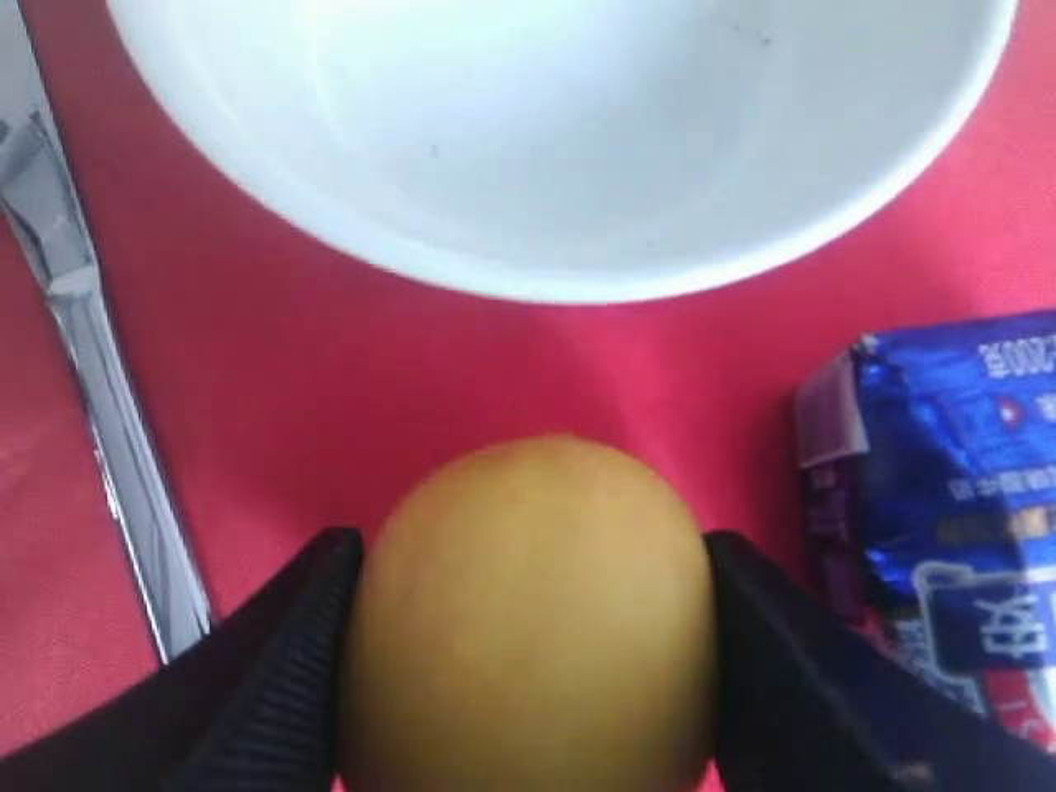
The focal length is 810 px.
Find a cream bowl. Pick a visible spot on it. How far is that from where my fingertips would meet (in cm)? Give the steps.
Where the fingertips would meet: at (535, 592), depth ≈ 12.0 cm
Cream bowl: at (561, 134), depth ≈ 15.5 cm
Forward = object depth - fingertip depth = 15.5 - 12.0 = 3.5 cm
Right of the fingertips ≈ 0.6 cm
Down from the fingertips ≈ -7.7 cm
Total distance = √(forward² + right² + down²) = √(3.5² + 0.6² + (-7.7)²) = 8.5 cm
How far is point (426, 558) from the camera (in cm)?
9.2
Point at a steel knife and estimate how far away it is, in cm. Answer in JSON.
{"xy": [99, 380], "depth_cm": 14.6}
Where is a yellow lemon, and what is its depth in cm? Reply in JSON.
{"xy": [532, 645], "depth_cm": 8.3}
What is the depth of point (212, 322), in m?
0.15
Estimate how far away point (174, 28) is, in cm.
10.9
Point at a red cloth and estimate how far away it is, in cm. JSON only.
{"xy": [332, 380], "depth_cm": 14.8}
